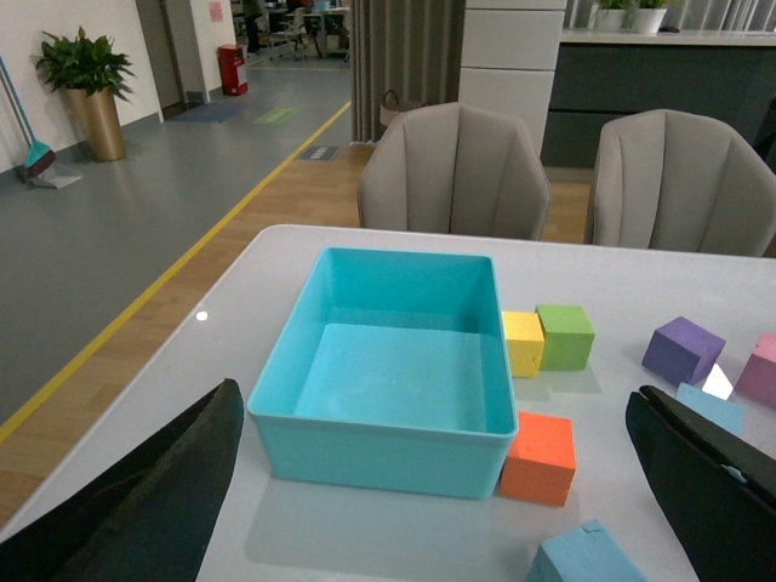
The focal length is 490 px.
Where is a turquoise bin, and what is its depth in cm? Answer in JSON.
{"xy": [383, 388], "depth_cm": 60.1}
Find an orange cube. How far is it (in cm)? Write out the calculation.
Position in the image: (540, 466)
Edges: (531, 501), (551, 416)
Span in the image = sqrt((551 - 531)^2 + (501 - 416)^2) = 87 px
Actual span ≈ 8.4 cm
Distance = focal length * actual span / span in the image = 490 * 8.4 / 87 = 47.3 cm
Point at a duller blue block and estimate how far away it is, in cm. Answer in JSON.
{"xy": [725, 412], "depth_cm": 47.6}
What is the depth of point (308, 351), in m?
0.617
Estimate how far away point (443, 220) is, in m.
1.122
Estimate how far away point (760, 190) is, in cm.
98.3
